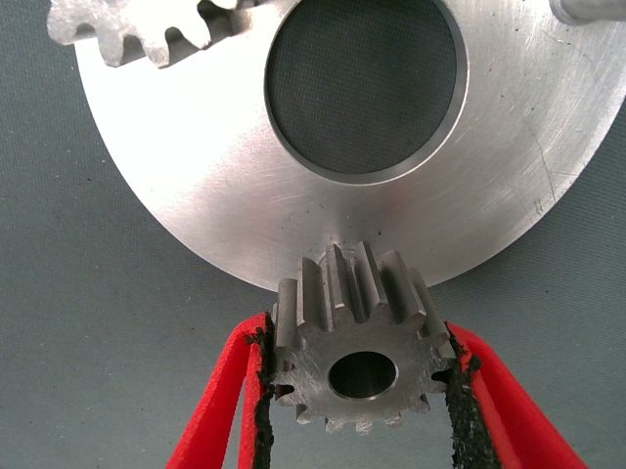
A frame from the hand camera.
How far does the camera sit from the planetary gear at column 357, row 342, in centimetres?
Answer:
I'd say 7.7 centimetres.
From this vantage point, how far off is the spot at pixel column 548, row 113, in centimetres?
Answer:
I'd say 10.1 centimetres.
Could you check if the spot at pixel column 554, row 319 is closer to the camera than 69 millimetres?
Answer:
no
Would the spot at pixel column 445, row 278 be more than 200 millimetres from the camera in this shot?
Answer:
no
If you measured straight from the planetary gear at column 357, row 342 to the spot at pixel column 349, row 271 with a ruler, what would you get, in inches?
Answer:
My estimate is 0.7 inches.
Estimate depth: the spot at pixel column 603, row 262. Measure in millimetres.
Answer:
Close to 137 millimetres.
